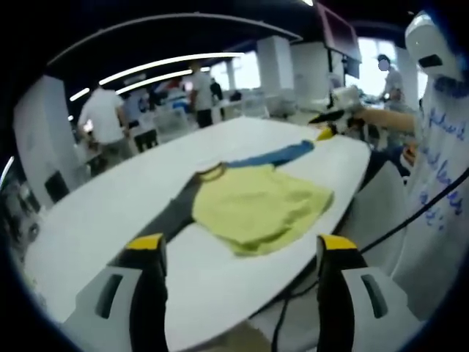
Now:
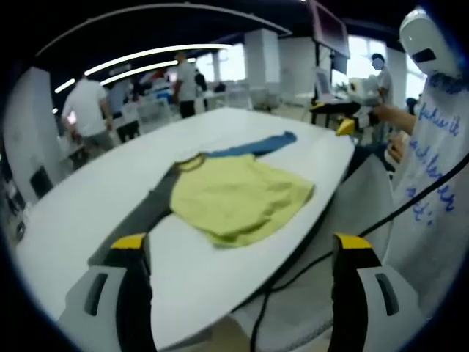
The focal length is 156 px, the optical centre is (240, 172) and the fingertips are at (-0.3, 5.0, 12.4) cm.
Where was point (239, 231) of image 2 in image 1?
[261, 239]
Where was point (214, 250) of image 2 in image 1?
[235, 258]
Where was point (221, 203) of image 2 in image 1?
[242, 212]
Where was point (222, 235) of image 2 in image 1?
[244, 244]
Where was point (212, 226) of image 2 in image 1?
[234, 235]
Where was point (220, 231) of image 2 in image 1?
[241, 240]
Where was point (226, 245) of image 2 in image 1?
[248, 253]
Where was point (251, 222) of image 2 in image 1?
[272, 231]
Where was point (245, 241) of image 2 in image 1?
[267, 249]
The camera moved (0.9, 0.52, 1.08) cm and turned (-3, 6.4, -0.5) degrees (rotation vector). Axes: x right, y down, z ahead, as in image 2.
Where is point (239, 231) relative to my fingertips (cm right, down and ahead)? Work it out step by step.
Same point in image 1: (261, 239)
Lens distortion: small
Without the rotation = (261, 239) rotated by (3, -6.4, 0.5) degrees = (243, 229)
Disparity in x = 243 - 239 = 4 px, too small to triangulate
Depth by eye ≈ 30.8 cm
Right of the camera ≈ -0.1 cm
Down from the camera ≈ 12.2 cm
From the fingertips = (right, down, depth) - fingertips = (-0.1, 12.2, 30.8) - (-0.3, 5.0, 12.4) = (0.2, 7.2, 18.4) cm
Between the fingers? no
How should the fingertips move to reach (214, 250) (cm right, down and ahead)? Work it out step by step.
Same point in image 1: (235, 258)
Lens distortion: too large to triangulate
Depth by eye ≈ 29.0 cm
Right of the camera ≈ -5.4 cm
Down from the camera ≈ 16.0 cm
From the fingertips = (right, down, depth) - fingertips = (-5.4, 16.0, 29.0) - (-0.3, 5.0, 12.4) = (-5.1, 11.0, 16.6) cm
Between the fingers? no
